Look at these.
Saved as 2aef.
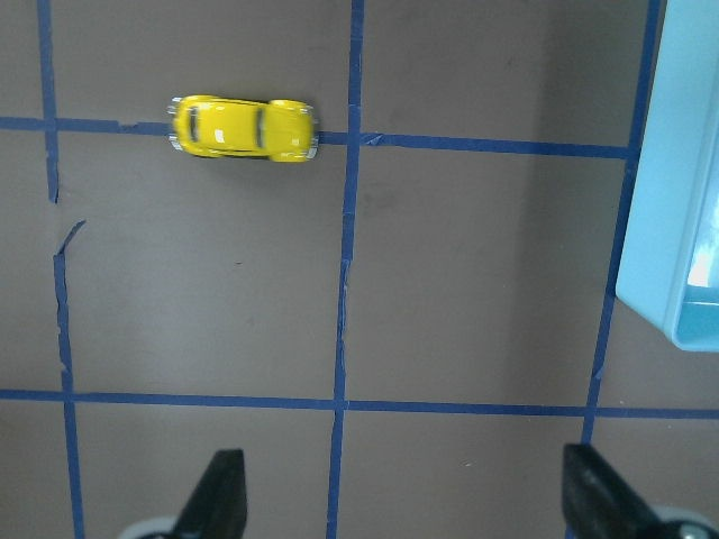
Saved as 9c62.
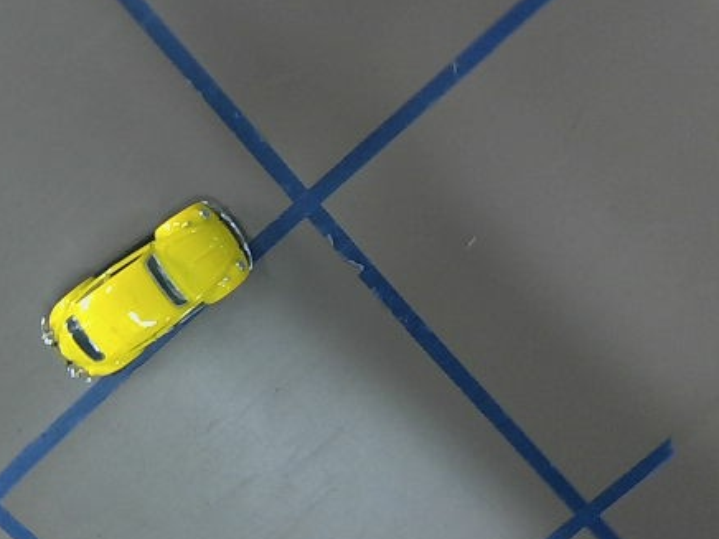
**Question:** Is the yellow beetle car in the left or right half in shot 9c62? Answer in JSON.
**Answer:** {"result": "left"}

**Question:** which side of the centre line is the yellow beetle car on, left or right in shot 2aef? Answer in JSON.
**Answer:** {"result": "left"}

